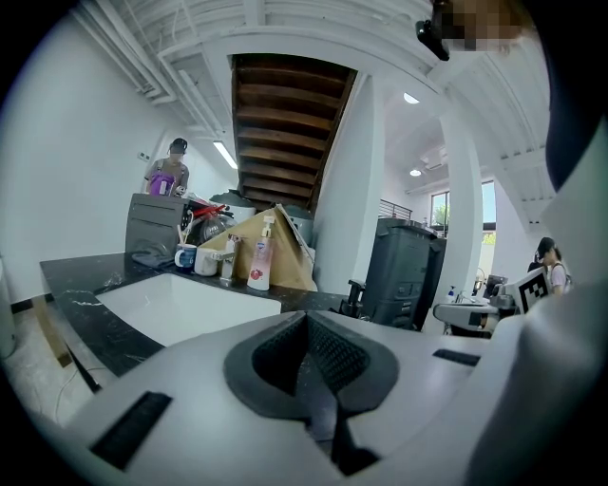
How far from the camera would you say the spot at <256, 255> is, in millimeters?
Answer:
Looks like 473 mm.
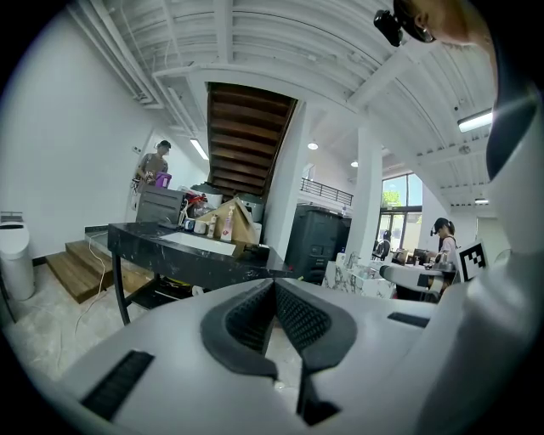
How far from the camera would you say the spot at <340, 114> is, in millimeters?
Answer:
Looks like 1315 mm.
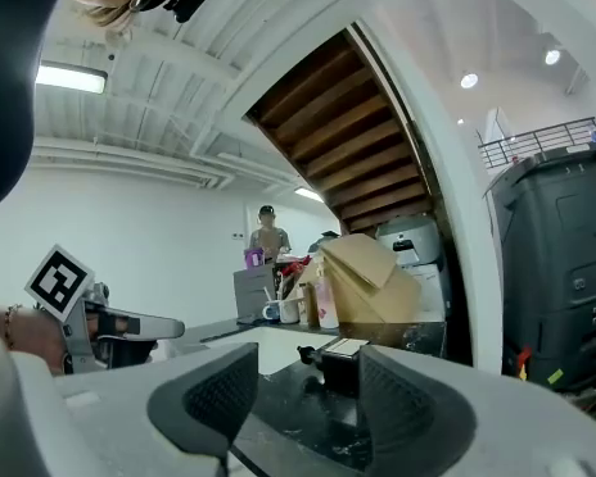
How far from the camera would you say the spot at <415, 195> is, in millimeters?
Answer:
Looks like 2019 mm.
